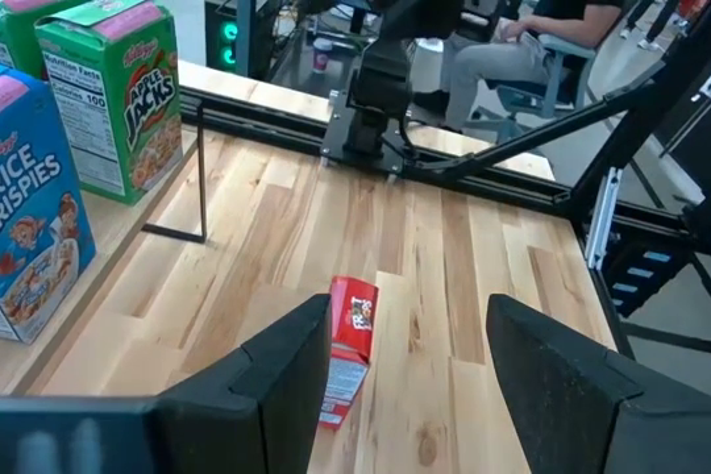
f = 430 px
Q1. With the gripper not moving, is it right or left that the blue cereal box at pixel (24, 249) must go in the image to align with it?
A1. Right

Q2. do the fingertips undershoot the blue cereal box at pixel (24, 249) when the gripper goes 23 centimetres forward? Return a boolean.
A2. False

